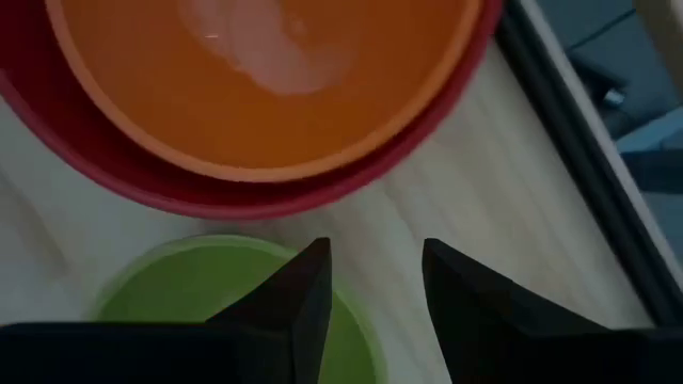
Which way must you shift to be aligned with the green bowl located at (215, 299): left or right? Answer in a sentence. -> The green bowl located at (215, 299) is positioned to the gripper's left.
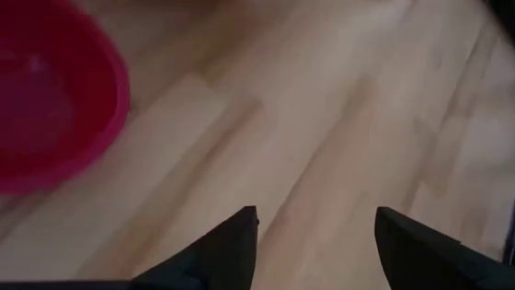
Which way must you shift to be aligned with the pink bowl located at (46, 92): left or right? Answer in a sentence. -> The pink bowl located at (46, 92) is positioned to the gripper's left.
